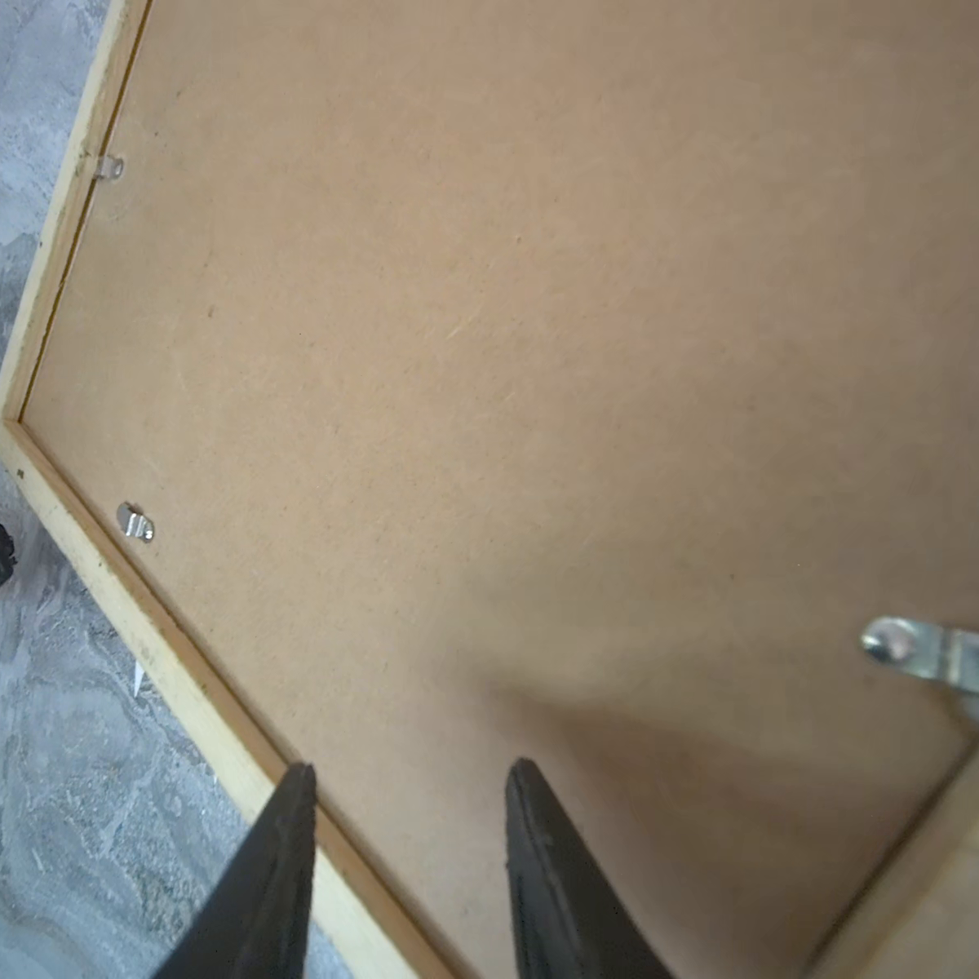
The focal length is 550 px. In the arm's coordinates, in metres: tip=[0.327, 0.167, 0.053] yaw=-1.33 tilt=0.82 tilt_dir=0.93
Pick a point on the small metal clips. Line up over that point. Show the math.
Small metal clips: at (950, 662)
Spot straight below the gripper: (480, 743)
Offset right in the image ~ 0.077 m
Offset up in the image ~ 0.023 m
Image right, in the arm's axes = (cos(yaw), sin(yaw)) = (cos(-1.33), sin(-1.33)) = (0.238, -0.971)
Image up, in the arm's axes = (-sin(yaw), cos(yaw)) = (0.971, 0.238)
Move = offset right * image right + offset up * image up = 0.077 * (0.238, -0.971) + 0.023 * (0.971, 0.238) = (0.041, -0.069) m
New position = tip + move = (0.327, 0.167) + (0.041, -0.069) = (0.368, 0.098) m
Distance to move = sqrt(0.041**2 + (-0.069)**2) = 0.080 m
Lined up to begin with (within 0.02 m)? 0.080 >= 0.02, so no
